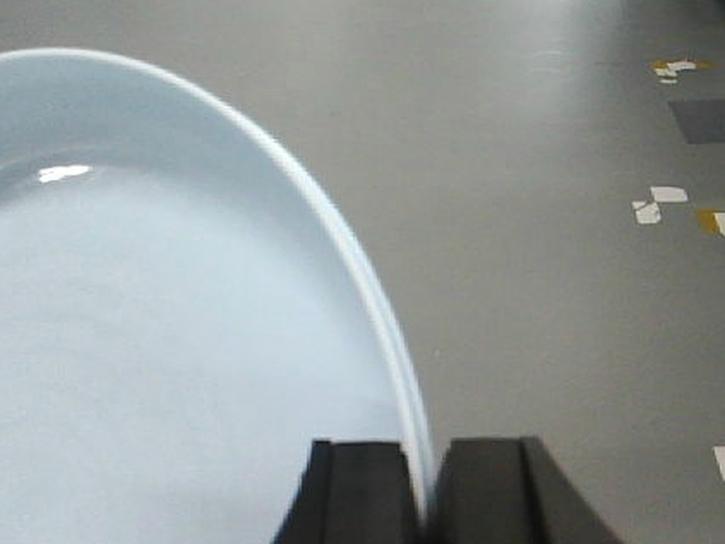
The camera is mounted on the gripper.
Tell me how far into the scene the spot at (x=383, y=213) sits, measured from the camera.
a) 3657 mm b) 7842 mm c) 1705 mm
c)
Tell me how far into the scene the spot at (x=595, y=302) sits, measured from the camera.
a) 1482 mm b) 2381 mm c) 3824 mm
a)
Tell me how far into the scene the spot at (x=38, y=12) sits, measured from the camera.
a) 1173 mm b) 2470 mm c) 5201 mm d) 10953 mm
b)
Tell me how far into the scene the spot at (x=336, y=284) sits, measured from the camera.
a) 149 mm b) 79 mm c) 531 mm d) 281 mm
a)
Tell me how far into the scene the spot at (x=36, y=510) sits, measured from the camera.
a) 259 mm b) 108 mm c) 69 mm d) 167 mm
d)
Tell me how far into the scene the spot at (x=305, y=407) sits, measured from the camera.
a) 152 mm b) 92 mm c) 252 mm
a)
